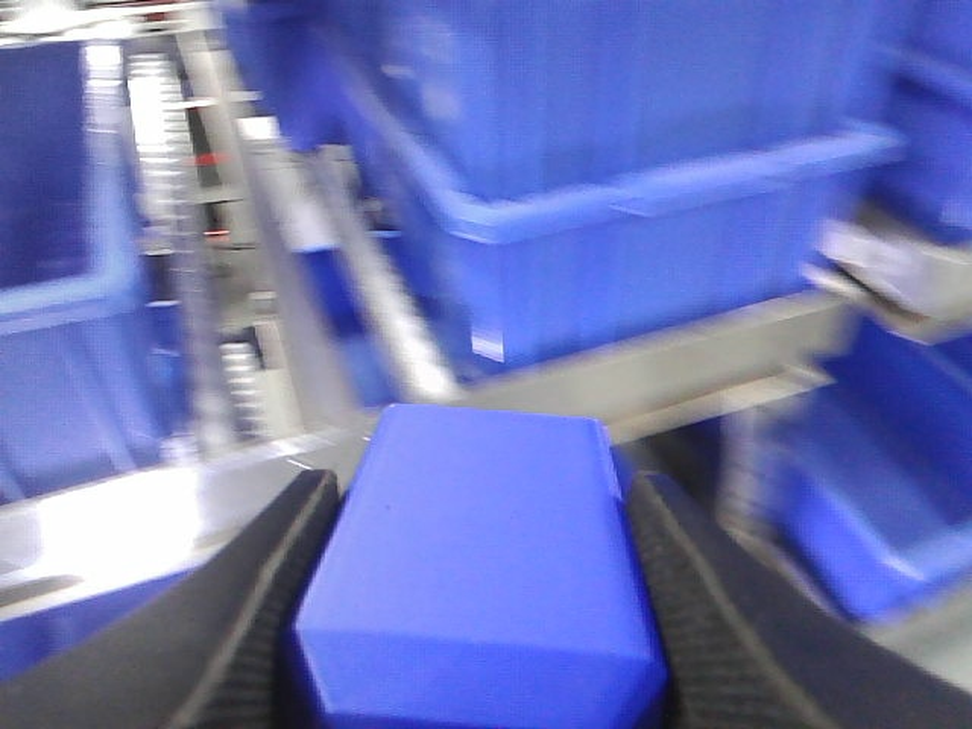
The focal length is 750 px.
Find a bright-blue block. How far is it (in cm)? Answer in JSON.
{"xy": [479, 585], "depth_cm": 9.2}
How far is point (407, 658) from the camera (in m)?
0.08
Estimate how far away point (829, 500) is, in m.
0.95
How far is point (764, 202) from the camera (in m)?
0.62
